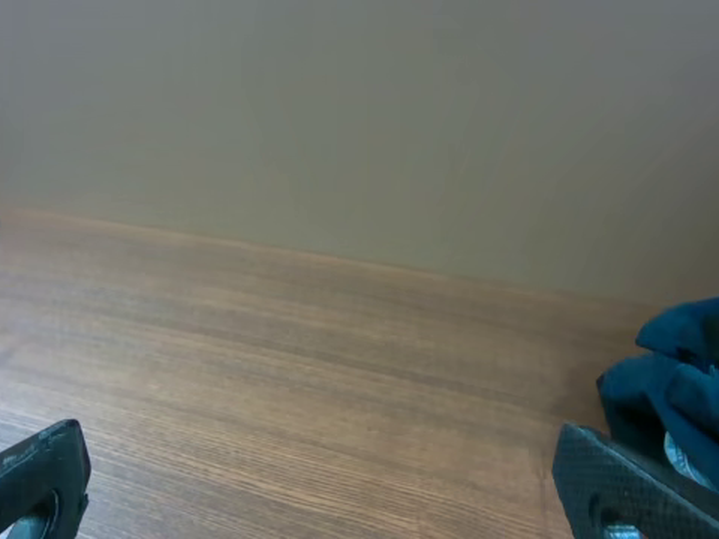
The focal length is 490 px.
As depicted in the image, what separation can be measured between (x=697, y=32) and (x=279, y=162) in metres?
0.45

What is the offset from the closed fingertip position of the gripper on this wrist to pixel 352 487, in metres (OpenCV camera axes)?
(0.001, 0.108, 0.222)

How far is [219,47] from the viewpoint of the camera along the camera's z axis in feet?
1.85

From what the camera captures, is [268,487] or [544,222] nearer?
[268,487]

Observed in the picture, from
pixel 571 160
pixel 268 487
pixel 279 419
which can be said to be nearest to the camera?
pixel 268 487

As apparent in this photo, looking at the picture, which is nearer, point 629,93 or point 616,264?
point 629,93

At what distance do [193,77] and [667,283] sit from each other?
2.022ft

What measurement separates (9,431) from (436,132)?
1.601 feet

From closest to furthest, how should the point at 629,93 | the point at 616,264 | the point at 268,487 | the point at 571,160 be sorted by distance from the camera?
1. the point at 268,487
2. the point at 629,93
3. the point at 571,160
4. the point at 616,264

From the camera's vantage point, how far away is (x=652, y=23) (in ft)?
1.55

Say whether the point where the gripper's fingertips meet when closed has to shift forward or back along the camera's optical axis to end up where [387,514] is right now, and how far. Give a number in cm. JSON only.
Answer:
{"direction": "forward", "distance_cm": 20.6}

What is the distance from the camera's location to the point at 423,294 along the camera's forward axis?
0.58 m

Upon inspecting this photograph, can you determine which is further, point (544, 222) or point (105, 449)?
point (544, 222)

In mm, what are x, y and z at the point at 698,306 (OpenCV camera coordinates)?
(253, 27, 376)

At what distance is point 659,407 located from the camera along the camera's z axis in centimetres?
31.7

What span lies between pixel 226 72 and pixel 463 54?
275 mm

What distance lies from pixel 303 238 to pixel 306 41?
24.4 centimetres

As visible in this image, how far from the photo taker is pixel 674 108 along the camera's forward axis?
1.646ft

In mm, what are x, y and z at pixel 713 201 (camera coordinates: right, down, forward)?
(376, -73, 534)

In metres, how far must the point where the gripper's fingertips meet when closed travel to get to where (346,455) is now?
0.26

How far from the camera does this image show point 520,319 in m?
0.54

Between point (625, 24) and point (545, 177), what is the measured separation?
0.16 m

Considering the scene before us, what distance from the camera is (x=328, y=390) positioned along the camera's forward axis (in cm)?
40.2

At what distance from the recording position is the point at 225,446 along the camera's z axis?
1.102 feet

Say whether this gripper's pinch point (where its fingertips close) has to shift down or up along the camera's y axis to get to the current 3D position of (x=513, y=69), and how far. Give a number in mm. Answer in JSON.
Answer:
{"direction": "up", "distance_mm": 244}

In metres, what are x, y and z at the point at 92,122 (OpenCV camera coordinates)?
(-0.366, -0.202, 0.640)

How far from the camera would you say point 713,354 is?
31.1cm
